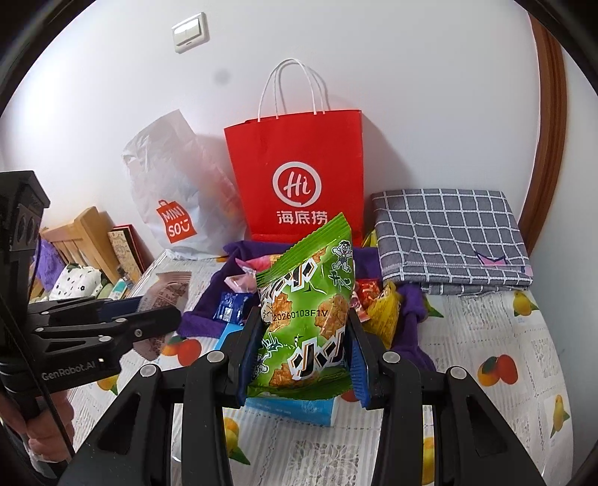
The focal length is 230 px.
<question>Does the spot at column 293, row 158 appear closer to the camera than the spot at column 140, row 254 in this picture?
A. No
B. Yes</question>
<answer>B. Yes</answer>
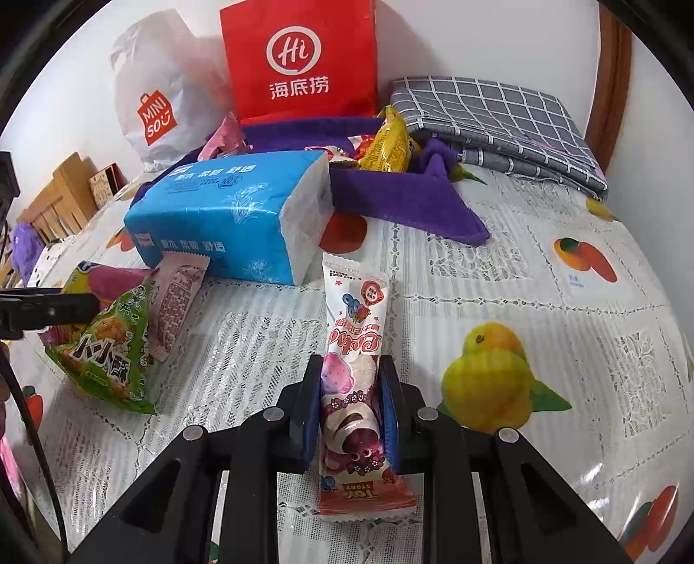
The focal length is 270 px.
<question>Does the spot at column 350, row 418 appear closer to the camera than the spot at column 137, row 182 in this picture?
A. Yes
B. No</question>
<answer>A. Yes</answer>
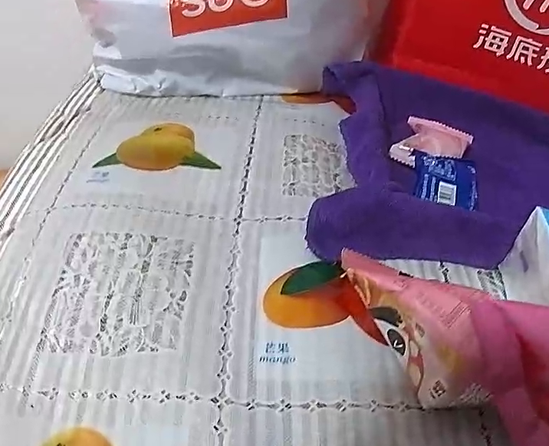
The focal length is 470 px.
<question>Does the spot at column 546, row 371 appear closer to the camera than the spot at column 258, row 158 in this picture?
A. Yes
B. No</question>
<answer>A. Yes</answer>
